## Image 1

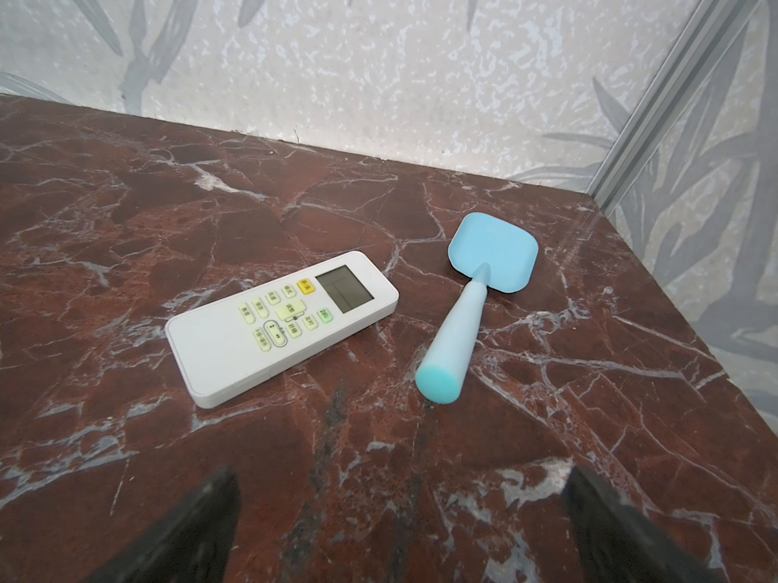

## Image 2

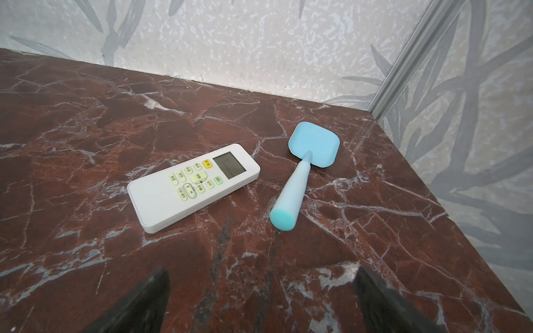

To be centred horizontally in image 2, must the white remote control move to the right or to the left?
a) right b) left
a
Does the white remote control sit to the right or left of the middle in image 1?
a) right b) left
b
